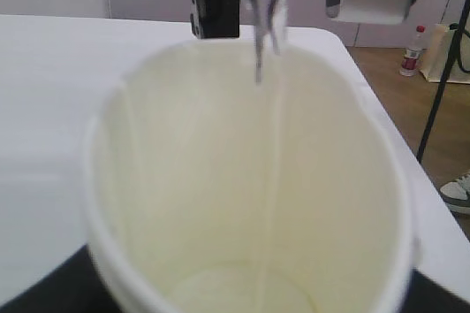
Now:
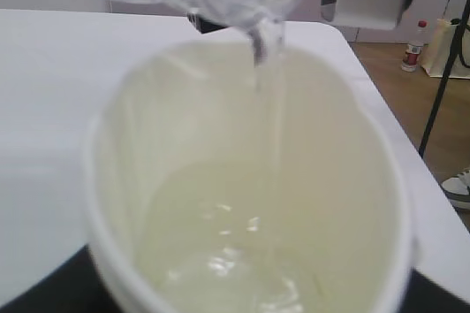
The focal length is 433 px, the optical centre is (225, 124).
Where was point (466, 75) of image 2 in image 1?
[464, 80]
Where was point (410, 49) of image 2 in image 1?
[408, 54]
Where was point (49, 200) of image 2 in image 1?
[49, 204]
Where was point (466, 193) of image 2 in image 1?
[465, 198]
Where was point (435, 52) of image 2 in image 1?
[433, 57]
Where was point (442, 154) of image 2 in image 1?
[440, 158]
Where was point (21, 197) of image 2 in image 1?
[22, 201]
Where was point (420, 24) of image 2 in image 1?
[418, 29]
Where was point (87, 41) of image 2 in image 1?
[88, 45]
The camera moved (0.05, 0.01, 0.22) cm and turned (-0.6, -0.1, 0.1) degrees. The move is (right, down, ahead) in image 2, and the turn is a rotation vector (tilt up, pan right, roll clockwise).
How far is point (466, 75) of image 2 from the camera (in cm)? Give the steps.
In image 1: (464, 80)
Lens distortion: small
Without the rotation = (464, 80) rotated by (0.6, 0.1, -0.1) degrees = (465, 75)
Parallax in x = 465 - 466 = -1 px, too small to triangulate
Estimated depth ~ 181.4 cm
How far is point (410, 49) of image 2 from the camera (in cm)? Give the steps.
In image 1: (408, 54)
Lens distortion: small
Without the rotation = (408, 54) rotated by (0.6, 0.1, -0.1) degrees = (409, 49)
Parallax in x = 409 - 410 = -1 px, too small to triangulate
Estimated depth ~ 185.6 cm
